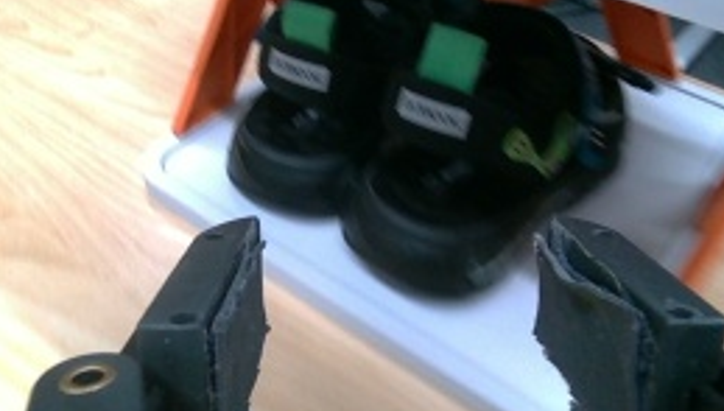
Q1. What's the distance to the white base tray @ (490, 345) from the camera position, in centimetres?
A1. 23.7 cm.

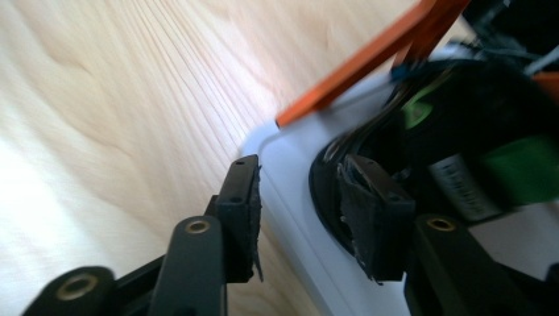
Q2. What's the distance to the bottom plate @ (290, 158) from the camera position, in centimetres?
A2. 16.4 cm.

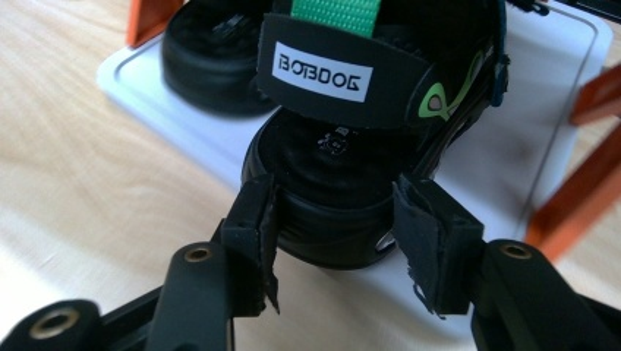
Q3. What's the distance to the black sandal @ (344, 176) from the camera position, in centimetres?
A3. 9.9 cm.

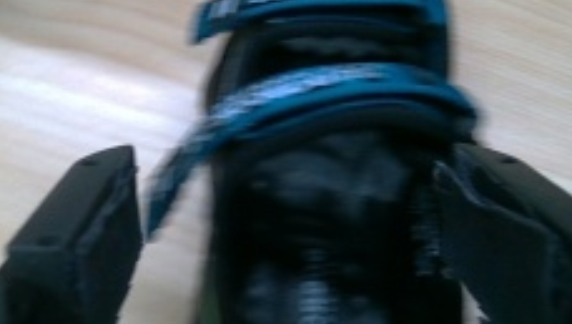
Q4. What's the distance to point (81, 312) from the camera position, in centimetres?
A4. 6.7 cm.

